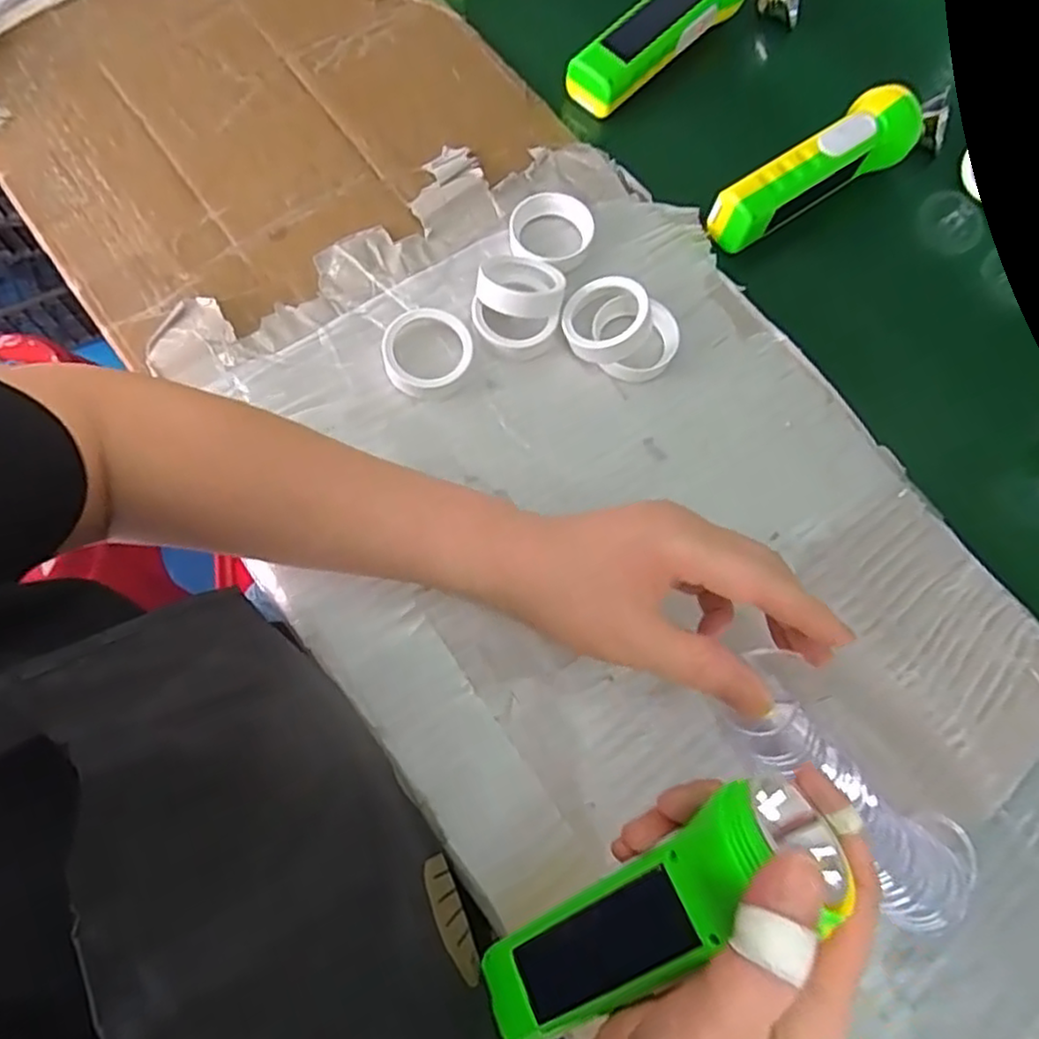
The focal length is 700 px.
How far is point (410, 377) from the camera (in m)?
0.407
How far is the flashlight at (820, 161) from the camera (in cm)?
45.4
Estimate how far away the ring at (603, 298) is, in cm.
41.8
